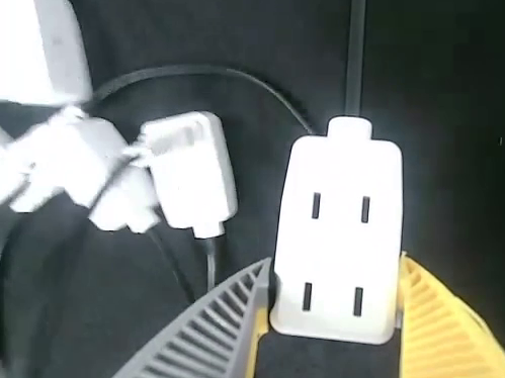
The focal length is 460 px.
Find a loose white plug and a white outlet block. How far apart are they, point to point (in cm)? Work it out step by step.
Loose white plug: pixel (189, 171), depth ≈ 19.7 cm
White outlet block: pixel (339, 221), depth ≈ 12.7 cm
Gap in the image plane ≈ 6.3 cm
Depth gap = 19.7 - 12.7 = 7.0 cm
Total distance = sqrt(gap in the image plane^2 + depth gap^2) = sqrt(6.3^2 + 7.0^2) = 9.4 cm
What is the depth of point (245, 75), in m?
0.21
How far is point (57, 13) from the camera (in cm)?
20.2
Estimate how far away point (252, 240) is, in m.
0.22
